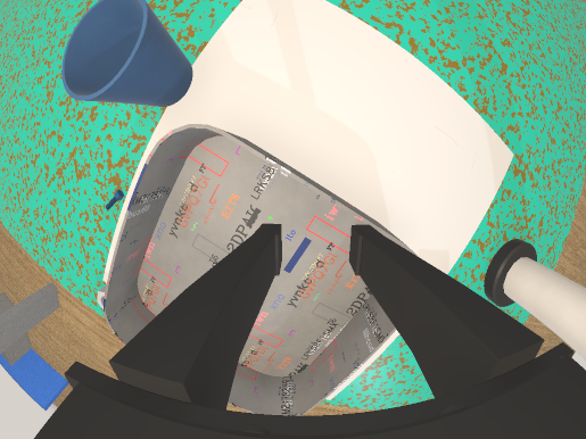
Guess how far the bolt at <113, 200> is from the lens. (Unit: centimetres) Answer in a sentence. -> I'd say 21.7 cm.
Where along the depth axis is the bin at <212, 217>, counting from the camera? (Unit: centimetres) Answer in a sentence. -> I'd say 22.1 cm.
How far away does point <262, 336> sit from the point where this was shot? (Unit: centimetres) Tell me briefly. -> Somewhere near 25.3 cm.
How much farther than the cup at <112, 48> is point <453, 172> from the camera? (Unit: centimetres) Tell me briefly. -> By about 8.0 cm.
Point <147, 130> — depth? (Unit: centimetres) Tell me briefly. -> About 20.6 cm.
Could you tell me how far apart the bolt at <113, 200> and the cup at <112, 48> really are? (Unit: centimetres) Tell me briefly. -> Somewhere around 15.0 cm.
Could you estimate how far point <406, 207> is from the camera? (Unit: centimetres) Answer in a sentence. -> That's 21.9 cm.
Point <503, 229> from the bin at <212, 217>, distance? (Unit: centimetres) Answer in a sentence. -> That's roughly 32.5 cm.
